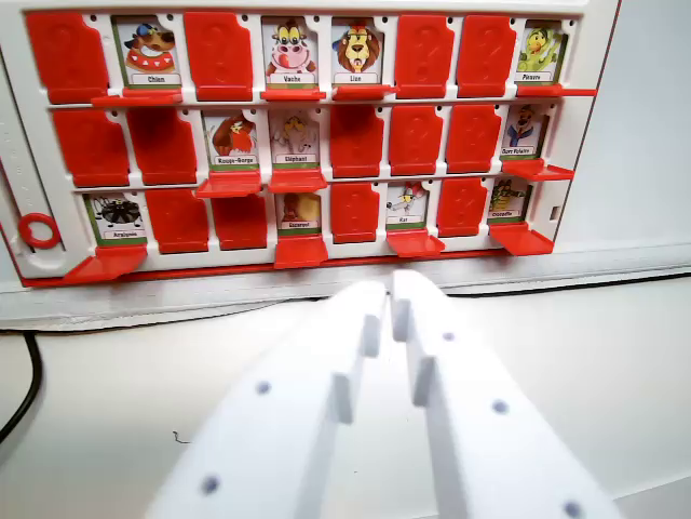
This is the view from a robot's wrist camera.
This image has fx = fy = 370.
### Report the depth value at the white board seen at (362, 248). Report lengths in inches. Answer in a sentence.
The camera sees the white board seen at (362, 248) at a depth of 9in.

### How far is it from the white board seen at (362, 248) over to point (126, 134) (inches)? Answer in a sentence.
A straight line from the white board seen at (362, 248) to point (126, 134) would be 5in long.

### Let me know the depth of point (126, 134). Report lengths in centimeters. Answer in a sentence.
Relative to the camera, point (126, 134) sits at a depth of 18cm.

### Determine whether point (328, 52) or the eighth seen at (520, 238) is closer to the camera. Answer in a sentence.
Depth-wise, of point (328, 52) and the eighth seen at (520, 238), the nearer is point (328, 52).

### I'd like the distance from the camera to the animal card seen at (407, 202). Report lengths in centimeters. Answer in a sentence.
In camera coordinates, the animal card seen at (407, 202) has a depth of 22cm.

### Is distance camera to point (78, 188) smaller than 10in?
yep

